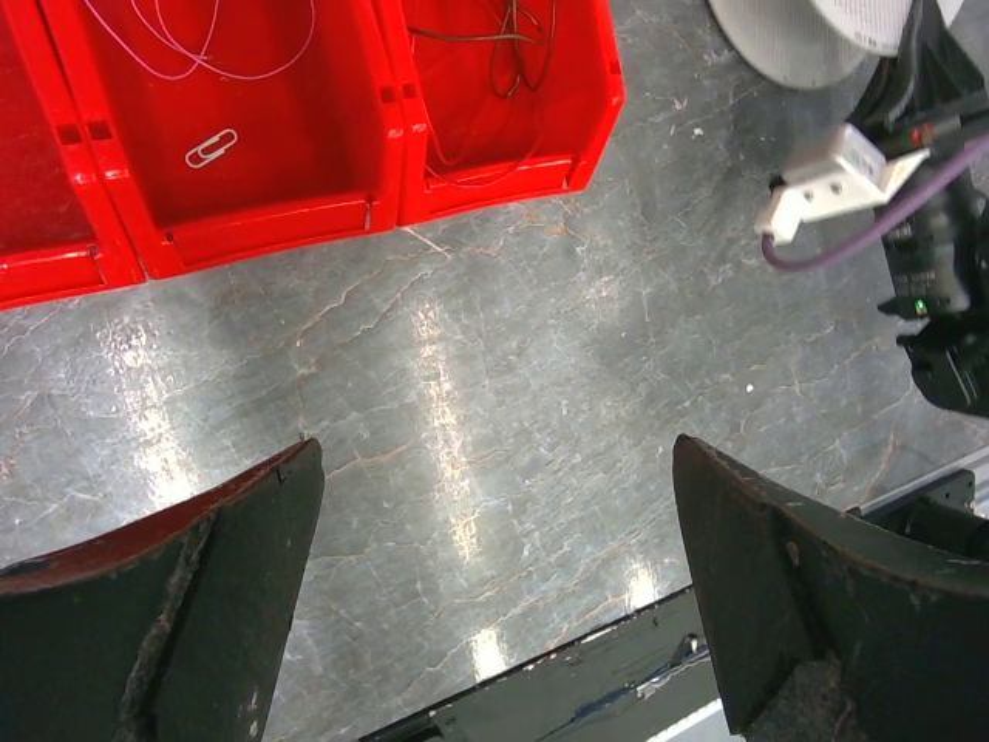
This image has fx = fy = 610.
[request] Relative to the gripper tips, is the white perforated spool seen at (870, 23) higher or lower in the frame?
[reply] Higher.
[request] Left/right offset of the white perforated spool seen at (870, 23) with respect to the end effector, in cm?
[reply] Right by 24.1 centimeters.
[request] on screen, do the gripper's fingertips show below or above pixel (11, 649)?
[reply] Above.
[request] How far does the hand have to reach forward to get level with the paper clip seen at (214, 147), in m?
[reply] 0.201 meters.
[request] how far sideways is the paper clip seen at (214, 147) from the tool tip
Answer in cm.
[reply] Left by 14.2 centimeters.
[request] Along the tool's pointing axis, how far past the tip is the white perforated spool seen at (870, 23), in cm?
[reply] 33.8 centimeters.
